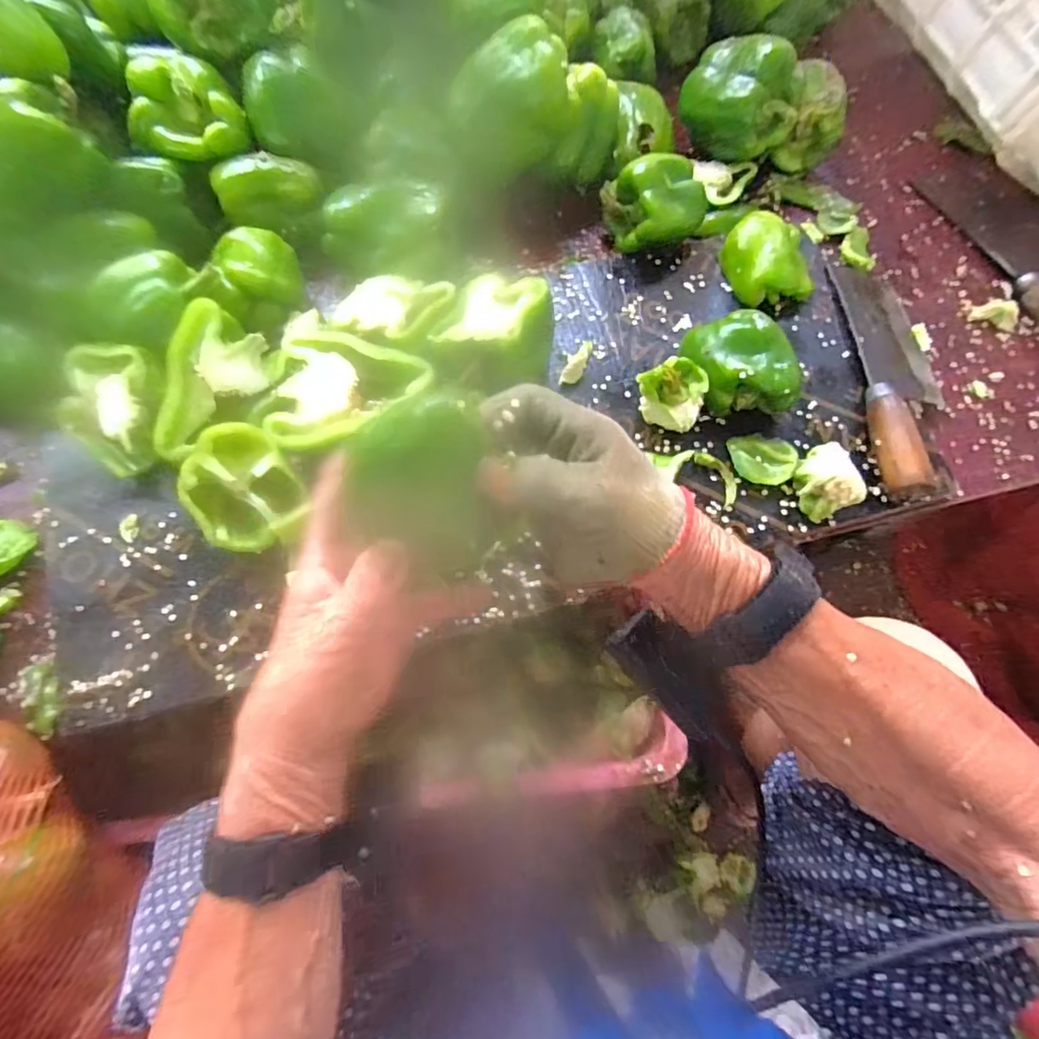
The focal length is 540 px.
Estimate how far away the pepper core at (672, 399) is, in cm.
43.2
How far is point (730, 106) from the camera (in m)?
0.490
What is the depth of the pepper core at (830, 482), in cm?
39.6
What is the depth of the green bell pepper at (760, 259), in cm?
49.2
